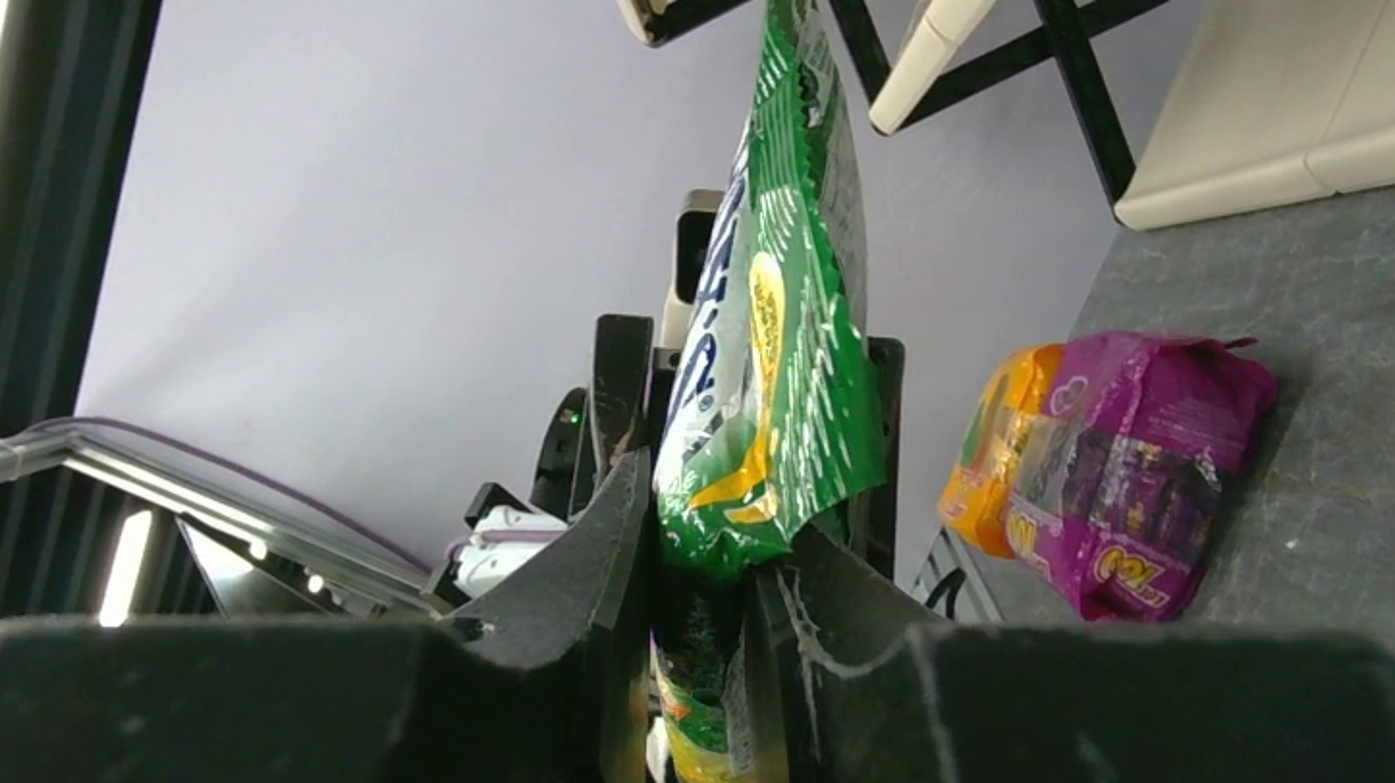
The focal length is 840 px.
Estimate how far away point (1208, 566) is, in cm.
41.1
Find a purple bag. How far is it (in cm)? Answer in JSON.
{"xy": [1158, 402], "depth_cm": 41.0}
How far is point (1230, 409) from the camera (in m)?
0.404
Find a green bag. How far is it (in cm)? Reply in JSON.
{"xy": [770, 442], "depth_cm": 9.6}
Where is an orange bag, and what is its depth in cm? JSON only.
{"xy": [1015, 392], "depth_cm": 57.0}
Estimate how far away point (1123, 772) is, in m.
0.030
